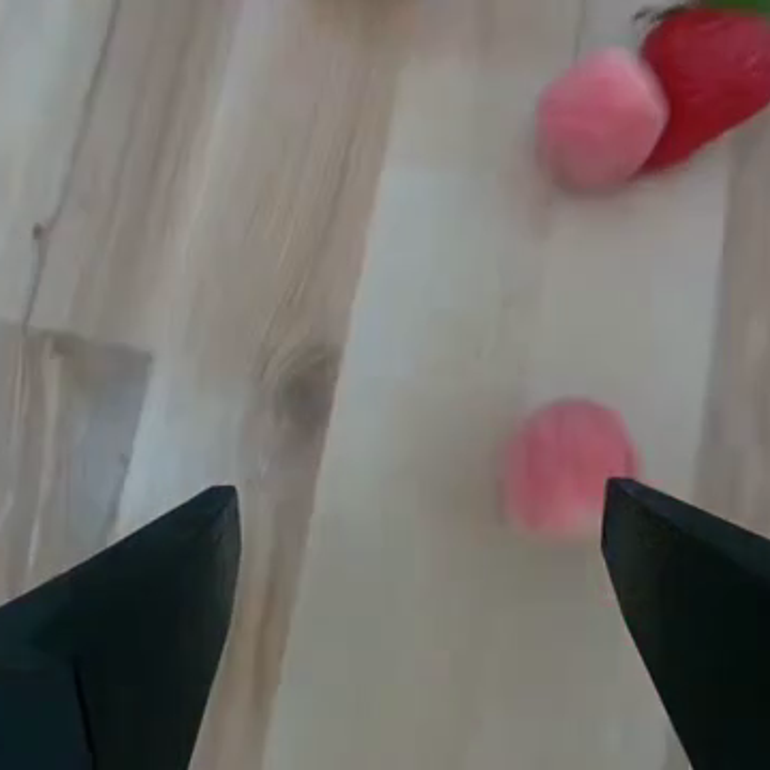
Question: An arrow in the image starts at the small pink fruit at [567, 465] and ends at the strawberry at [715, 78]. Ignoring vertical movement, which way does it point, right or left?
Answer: Right

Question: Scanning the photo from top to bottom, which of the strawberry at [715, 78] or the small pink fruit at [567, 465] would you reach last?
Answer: The small pink fruit

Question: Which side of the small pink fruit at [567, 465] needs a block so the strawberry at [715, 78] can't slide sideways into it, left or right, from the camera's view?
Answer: Right

